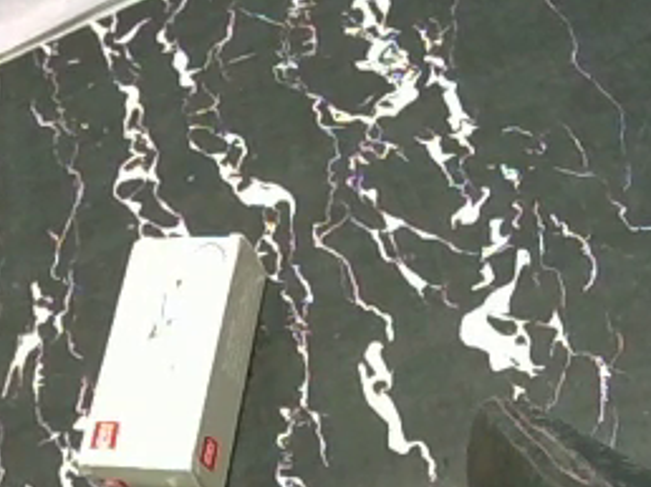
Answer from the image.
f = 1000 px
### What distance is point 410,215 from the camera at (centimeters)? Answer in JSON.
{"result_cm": 46}

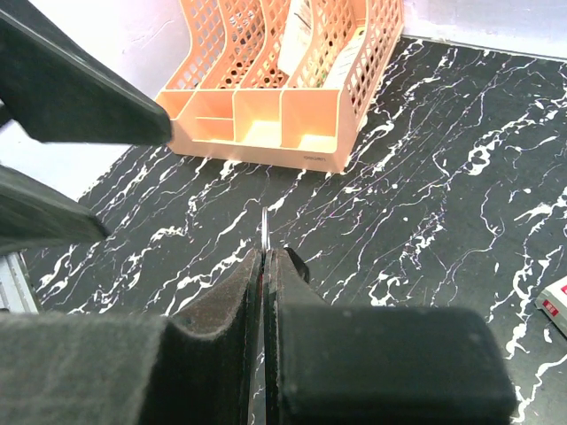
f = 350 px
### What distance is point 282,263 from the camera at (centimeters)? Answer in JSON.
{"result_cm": 12}

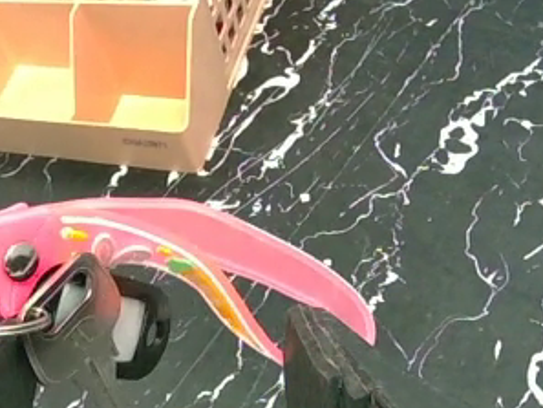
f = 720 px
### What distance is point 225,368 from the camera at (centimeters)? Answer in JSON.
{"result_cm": 39}

